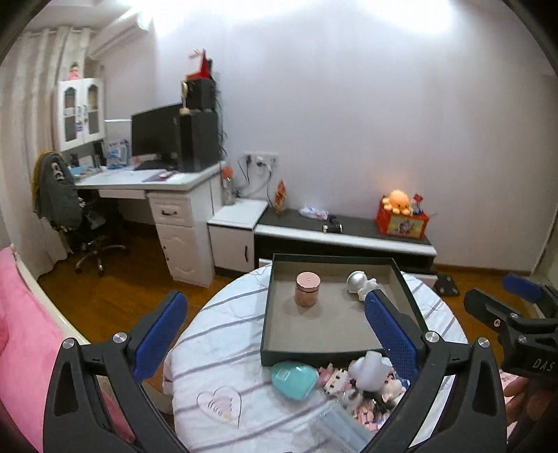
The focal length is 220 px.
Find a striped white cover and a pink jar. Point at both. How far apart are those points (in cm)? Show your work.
Striped white cover: pixel (216, 353), depth ≈ 29.8 cm
Pink jar: pixel (307, 288), depth ≈ 37.4 cm
Gap in the image plane ≈ 18.0 cm
Depth gap = 37.4 - 29.8 = 7.6 cm
Straight-line distance = √(gap in the image plane² + depth gap²) = √(18.0² + 7.6²) = 19.5 cm
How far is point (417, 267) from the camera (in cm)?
112.1
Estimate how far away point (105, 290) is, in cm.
120.4
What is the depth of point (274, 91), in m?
1.189
